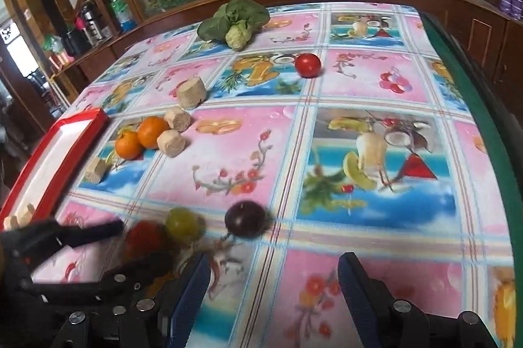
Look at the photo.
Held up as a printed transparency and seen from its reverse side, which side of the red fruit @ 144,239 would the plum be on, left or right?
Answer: Left
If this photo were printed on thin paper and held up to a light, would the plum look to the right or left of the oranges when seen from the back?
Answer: Left
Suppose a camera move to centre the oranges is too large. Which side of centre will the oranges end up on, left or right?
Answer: Right
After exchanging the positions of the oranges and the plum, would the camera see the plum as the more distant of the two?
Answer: Yes
